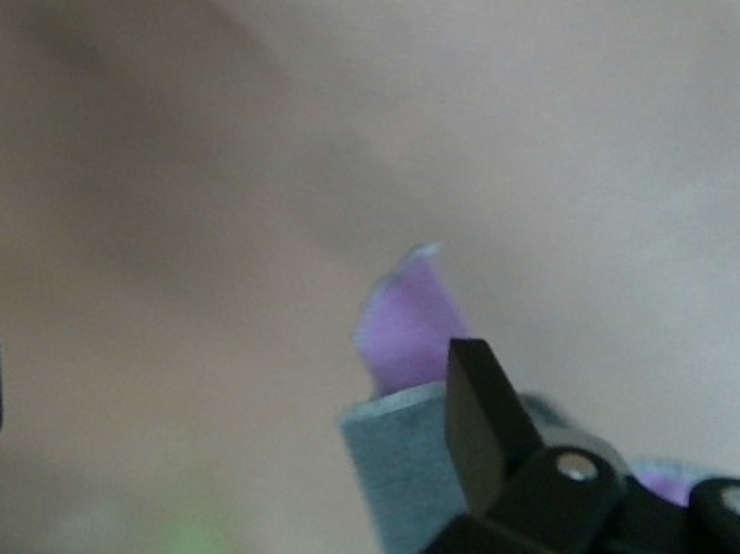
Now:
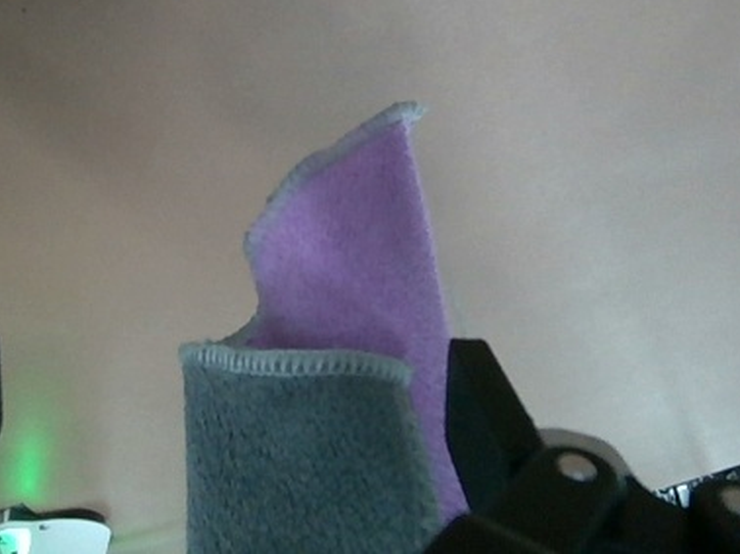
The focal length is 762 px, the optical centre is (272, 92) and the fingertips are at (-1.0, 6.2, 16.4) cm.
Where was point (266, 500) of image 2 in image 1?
[416, 486]
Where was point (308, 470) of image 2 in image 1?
[438, 459]
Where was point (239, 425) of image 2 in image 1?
[388, 448]
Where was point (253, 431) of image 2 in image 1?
[398, 448]
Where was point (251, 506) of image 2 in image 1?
[409, 492]
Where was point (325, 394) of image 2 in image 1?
[435, 409]
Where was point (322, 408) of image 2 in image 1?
[435, 417]
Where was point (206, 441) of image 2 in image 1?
[370, 466]
